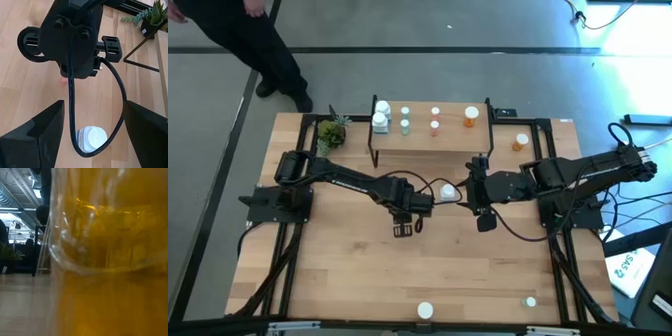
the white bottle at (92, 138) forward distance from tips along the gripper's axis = 12.6 centimetres
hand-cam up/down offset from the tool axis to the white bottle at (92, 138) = Down 13.8 centimetres
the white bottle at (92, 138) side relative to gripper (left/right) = Right
